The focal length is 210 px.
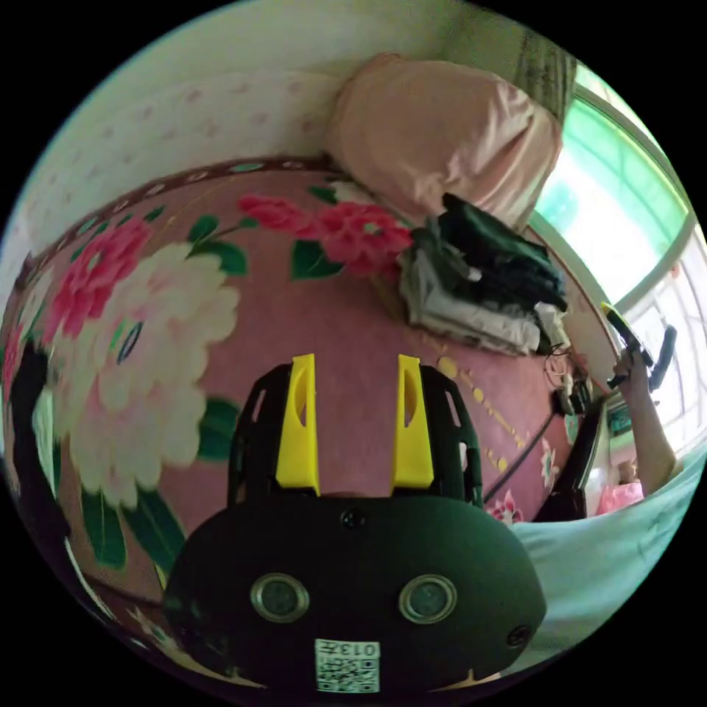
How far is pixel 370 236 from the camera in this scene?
1.796 feet

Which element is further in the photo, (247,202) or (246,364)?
(247,202)

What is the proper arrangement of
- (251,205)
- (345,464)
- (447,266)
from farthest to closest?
(251,205), (447,266), (345,464)

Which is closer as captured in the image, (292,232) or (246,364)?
(246,364)

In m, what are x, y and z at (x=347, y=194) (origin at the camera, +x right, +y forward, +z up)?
(-0.031, 0.662, 0.646)

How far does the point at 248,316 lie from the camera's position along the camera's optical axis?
1.111ft

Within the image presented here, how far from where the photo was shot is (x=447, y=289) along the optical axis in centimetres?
37.0

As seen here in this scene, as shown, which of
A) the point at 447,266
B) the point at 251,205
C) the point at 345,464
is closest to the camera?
the point at 345,464

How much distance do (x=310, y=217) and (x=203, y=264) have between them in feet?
1.102

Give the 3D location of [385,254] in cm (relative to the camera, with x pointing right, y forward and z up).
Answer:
(8.1, 52.2, 28.6)

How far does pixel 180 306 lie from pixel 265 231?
0.957 ft

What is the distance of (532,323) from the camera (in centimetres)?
40.0

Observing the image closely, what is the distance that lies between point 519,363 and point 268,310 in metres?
0.641

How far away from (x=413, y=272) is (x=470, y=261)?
0.470 ft

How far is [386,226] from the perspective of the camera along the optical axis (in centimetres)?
59.9

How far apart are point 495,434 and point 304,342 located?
420 millimetres

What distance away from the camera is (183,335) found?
289mm

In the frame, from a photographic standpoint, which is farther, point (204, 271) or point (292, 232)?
point (292, 232)

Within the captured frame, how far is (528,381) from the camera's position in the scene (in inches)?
18.12

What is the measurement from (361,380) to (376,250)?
15.00 inches

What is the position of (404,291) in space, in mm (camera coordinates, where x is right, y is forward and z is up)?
(107, 437, 151)

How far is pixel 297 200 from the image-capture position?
1.843 ft

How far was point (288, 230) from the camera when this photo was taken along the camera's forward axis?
18.72 inches
